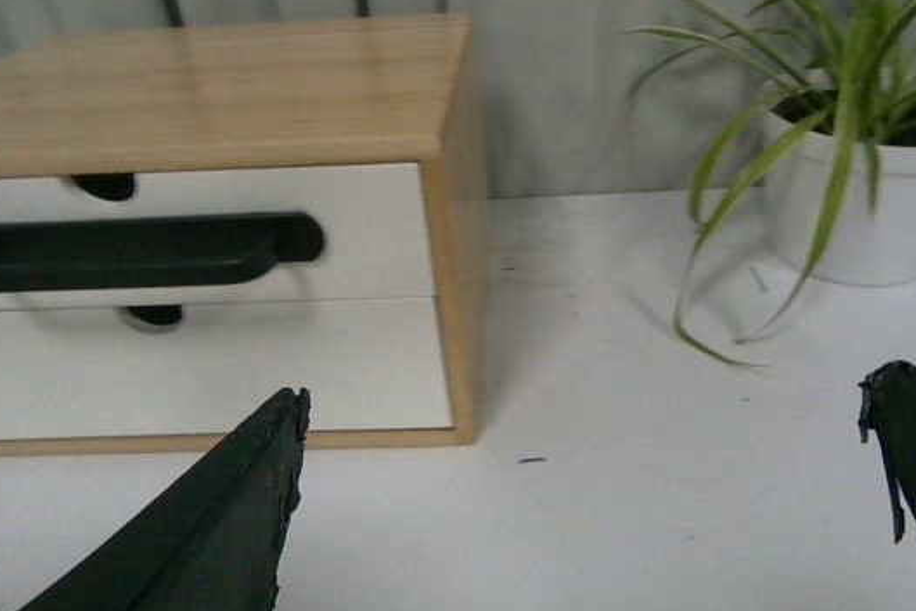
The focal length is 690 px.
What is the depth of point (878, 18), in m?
0.497
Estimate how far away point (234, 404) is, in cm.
42.4
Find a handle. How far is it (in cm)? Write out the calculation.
Location: (122, 248)
Opposite edges: (134, 219), (137, 288)
Apparent span = sqrt((137 - 134)**2 + (288 - 219)**2) = 69 px
Actual span ~ 3.6 cm
Depth = focal length * actual span / apparent span = 690 * 3.6 / 69 = 36.0 cm
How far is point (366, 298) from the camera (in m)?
0.375
